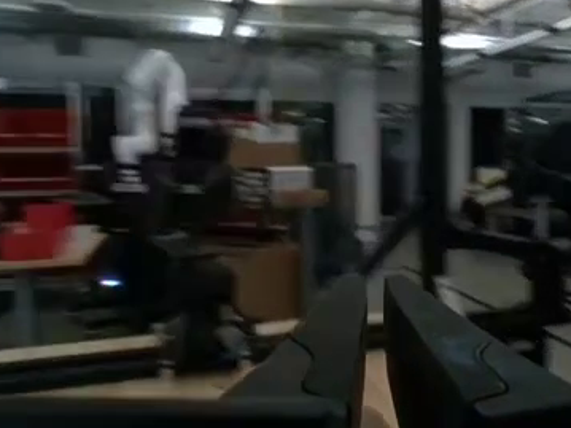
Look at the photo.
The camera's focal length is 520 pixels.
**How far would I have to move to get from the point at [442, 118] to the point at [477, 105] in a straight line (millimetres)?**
4552 millimetres

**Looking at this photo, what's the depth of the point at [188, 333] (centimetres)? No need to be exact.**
75 centimetres

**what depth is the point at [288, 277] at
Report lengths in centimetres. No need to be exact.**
240 centimetres

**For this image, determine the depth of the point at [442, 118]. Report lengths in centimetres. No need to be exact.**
78 centimetres

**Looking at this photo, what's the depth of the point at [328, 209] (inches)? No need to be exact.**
117 inches

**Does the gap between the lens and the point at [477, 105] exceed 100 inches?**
yes

